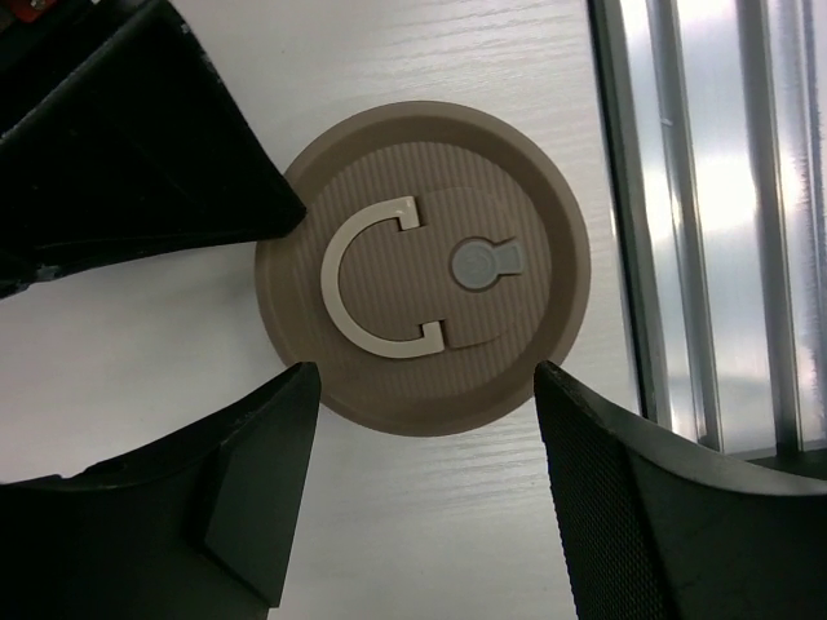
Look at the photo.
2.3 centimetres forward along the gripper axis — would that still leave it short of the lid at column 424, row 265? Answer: Yes
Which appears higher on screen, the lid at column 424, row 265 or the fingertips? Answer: The lid at column 424, row 265
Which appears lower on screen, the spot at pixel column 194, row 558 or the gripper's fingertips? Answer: The spot at pixel column 194, row 558
